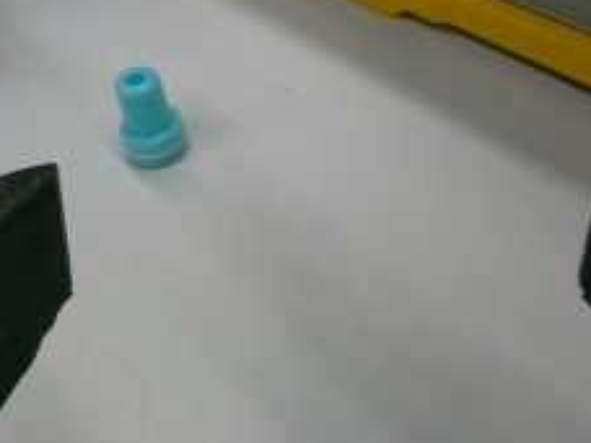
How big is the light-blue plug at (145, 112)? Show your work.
Actual size ≈ 4.0 cm
Edge pixels: (131, 68), (164, 166)
Size in the image = sqrt((164 - 131)^2 + (166 - 68)^2) = 103 px
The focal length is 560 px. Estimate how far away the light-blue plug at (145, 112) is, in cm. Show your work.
Distance = focal length * actual size / size in the image = 560 * 4.0 / 103 = 21.7 cm
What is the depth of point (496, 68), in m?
0.25
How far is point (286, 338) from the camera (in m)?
0.17
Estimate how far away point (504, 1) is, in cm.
24.5
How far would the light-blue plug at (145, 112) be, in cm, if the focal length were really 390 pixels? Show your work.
Distance = focal length * actual size / size in the image = 390 * 4.0 / 103 = 15.1 cm
